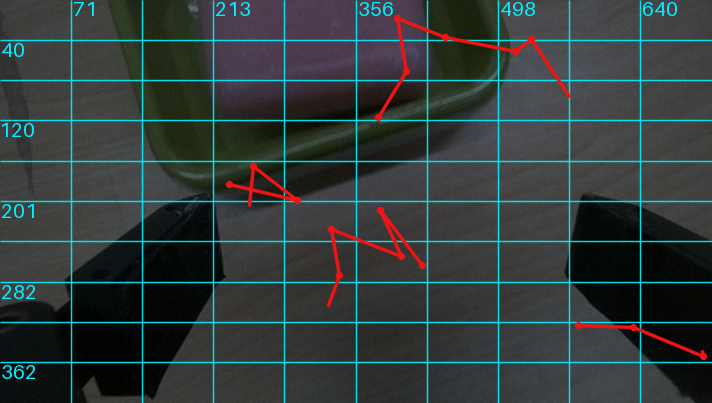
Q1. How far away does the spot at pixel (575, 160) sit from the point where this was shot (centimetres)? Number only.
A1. 15.8

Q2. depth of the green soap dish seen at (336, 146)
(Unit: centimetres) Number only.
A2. 12.4

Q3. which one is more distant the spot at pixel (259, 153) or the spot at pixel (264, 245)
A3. spot at pixel (264, 245)

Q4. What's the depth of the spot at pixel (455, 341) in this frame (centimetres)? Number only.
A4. 15.4

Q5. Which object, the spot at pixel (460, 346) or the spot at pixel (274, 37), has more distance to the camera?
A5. spot at pixel (460, 346)

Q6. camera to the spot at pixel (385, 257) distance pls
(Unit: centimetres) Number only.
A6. 15.6

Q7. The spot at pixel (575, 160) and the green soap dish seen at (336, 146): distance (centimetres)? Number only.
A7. 10.7

